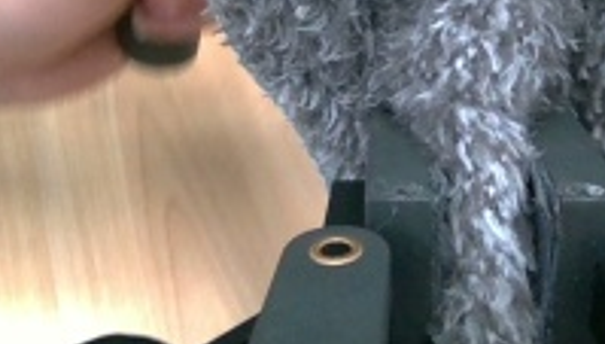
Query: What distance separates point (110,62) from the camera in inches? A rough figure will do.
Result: 8
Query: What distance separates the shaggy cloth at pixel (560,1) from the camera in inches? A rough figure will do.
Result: 4
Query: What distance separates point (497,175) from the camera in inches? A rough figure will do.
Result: 3
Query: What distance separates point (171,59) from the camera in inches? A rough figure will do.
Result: 8
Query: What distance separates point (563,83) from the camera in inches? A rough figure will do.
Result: 4
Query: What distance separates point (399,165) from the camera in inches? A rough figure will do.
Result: 3
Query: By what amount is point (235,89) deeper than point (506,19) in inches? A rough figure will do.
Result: 8
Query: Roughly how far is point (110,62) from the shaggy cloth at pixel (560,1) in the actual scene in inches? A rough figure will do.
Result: 6
